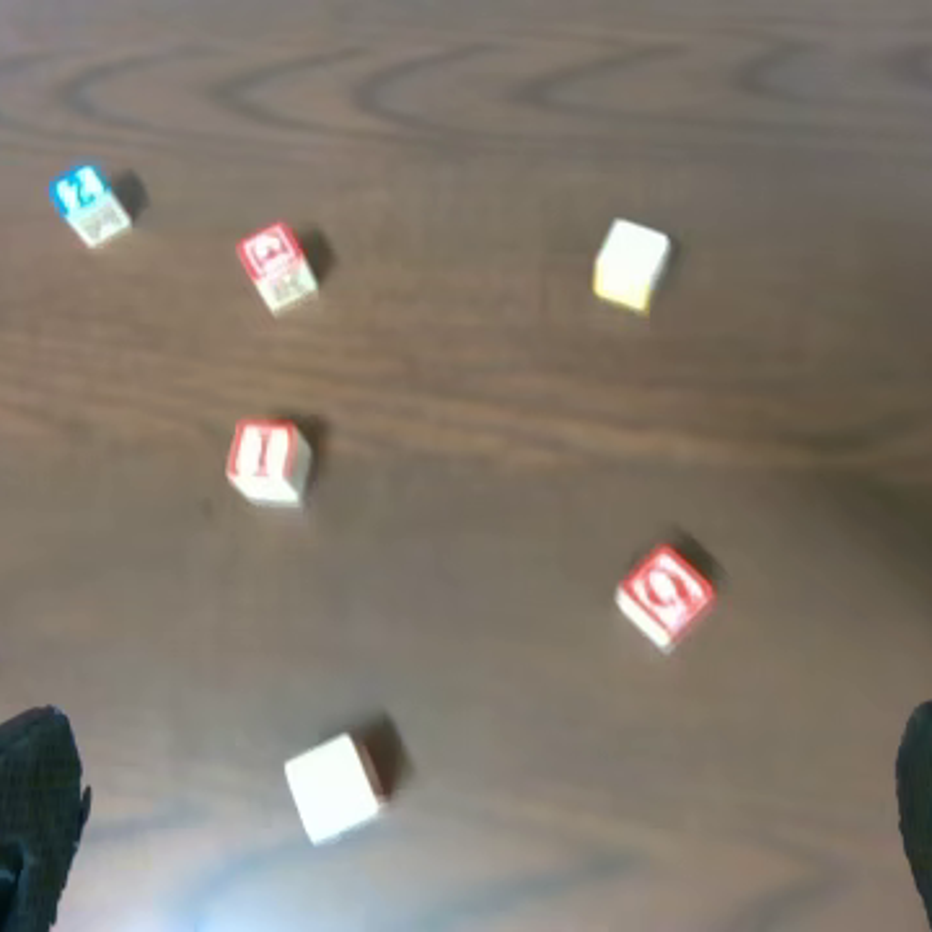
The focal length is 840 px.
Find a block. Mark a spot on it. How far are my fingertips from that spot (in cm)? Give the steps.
Where the fingertips would meet: at (474, 771), depth: about 9.5 cm
Block: at (666, 594), depth: about 37.0 cm
Ahead = object depth - fingertip depth = 37.0 - 9.5 = 27.5 cm
Right of the fingertips: about 8.4 cm
Down from the fingertips: about 2.3 cm
Total distance = sqrt(ahead^2 + right^2 + down^2) = sqrt(27.5^2 + 8.4^2 + 2.3^2) = 28.8 cm
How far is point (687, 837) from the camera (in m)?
0.360
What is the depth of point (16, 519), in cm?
44.6
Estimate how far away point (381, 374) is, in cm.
45.7
